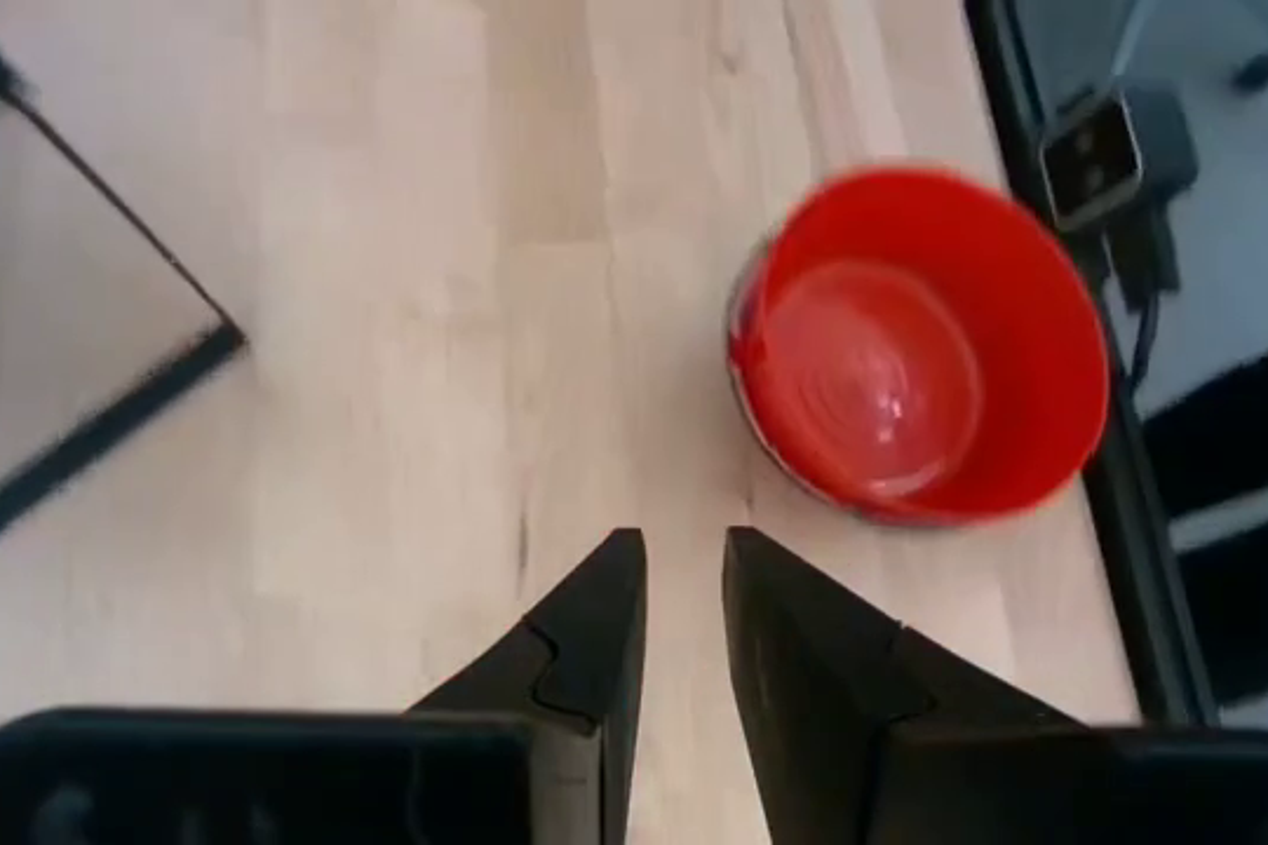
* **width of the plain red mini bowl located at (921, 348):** 11.7 centimeters
